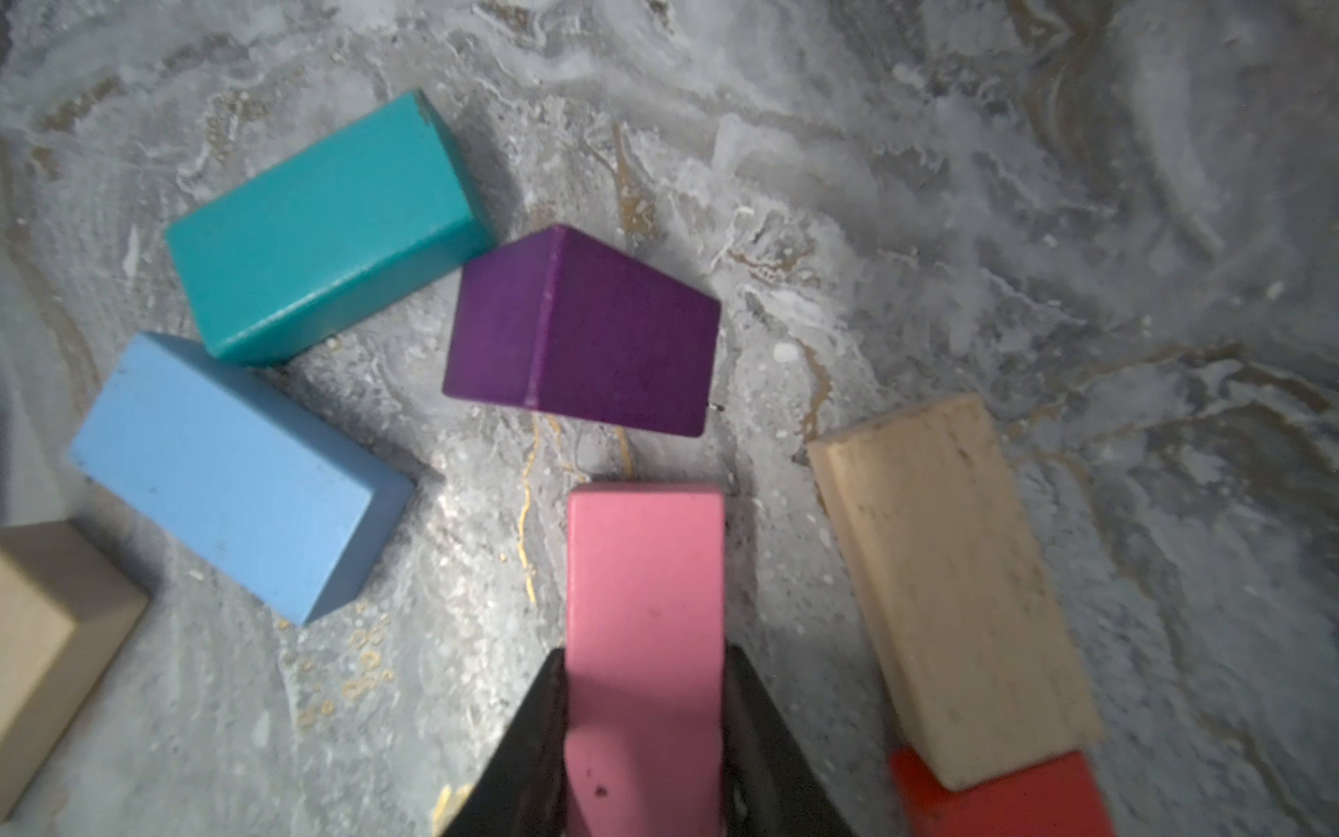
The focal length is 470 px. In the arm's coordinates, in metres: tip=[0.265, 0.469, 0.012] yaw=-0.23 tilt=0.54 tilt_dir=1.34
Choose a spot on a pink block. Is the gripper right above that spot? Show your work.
Pink block: pixel (644, 533)
Where the gripper would land: (651, 676)
Gap right in the image ≈ -0.002 m
Gap up in the image ≈ 0.028 m
Image right, in the arm's axes = (cos(yaw), sin(yaw)) = (cos(-0.23), sin(-0.23)) = (0.974, -0.228)
Image up, in the arm's axes = (-sin(yaw), cos(yaw)) = (0.228, 0.974)
Move = gap right * image right + gap up * image up = -0.002 * (0.974, -0.228) + 0.028 * (0.228, 0.974) = (0.004, 0.028) m
Target = tip + move = (0.265, 0.469) + (0.004, 0.028) = (0.269, 0.497) m
Length of the move = sqrt(0.004^2 + 0.028^2) = 0.028 m
Lined up (within 0.02 m)? 0.028 >= 0.02, so no
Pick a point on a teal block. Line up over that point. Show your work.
Teal block: pixel (360, 219)
Where the gripper would land: (651, 676)
Gap right in the image ≈ -0.055 m
Gap up in the image ≈ 0.083 m
Image right, in the arm's axes = (cos(yaw), sin(yaw)) = (cos(-0.23), sin(-0.23)) = (0.974, -0.228)
Image up, in the arm's axes = (-sin(yaw), cos(yaw)) = (0.228, 0.974)
Move = gap right * image right + gap up * image up = -0.055 * (0.974, -0.228) + 0.083 * (0.228, 0.974) = (-0.035, 0.093) m
Target = tip + move = (0.265, 0.469) + (-0.035, 0.093) = (0.230, 0.562) m
Length of the move = sqrt((-0.035)^2 + 0.093^2) = 0.099 m
Lined up before moving (within 0.02 m)? 0.099 >= 0.02, so no
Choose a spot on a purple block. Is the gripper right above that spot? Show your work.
Purple block: pixel (583, 335)
Where the gripper would land: (651, 676)
Gap right in the image ≈ -0.012 m
Gap up in the image ≈ 0.060 m
Image right, in the arm's axes = (cos(yaw), sin(yaw)) = (cos(-0.23), sin(-0.23)) = (0.974, -0.228)
Image up, in the arm's axes = (-sin(yaw), cos(yaw)) = (0.228, 0.974)
Move = gap right * image right + gap up * image up = -0.012 * (0.974, -0.228) + 0.060 * (0.228, 0.974) = (0.002, 0.061) m
Target = tip + move = (0.265, 0.469) + (0.002, 0.061) = (0.267, 0.530) m
Length of the move = sqrt(0.002^2 + 0.061^2) = 0.061 m
Lined up (within 0.02 m)? 0.061 >= 0.02, so no
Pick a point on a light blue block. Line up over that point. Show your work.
Light blue block: pixel (225, 463)
Where the gripper would land: (651, 676)
Gap right in the image ≈ -0.079 m
Gap up in the image ≈ 0.040 m
Image right, in the arm's axes = (cos(yaw), sin(yaw)) = (cos(-0.23), sin(-0.23)) = (0.974, -0.228)
Image up, in the arm's axes = (-sin(yaw), cos(yaw)) = (0.228, 0.974)
Move = gap right * image right + gap up * image up = -0.079 * (0.974, -0.228) + 0.040 * (0.228, 0.974) = (-0.068, 0.057) m
Target = tip + move = (0.265, 0.469) + (-0.068, 0.057) = (0.197, 0.526) m
Length of the move = sqrt((-0.068)^2 + 0.057^2) = 0.089 m
Lined up before moving (within 0.02 m)? 0.089 >= 0.02, so no
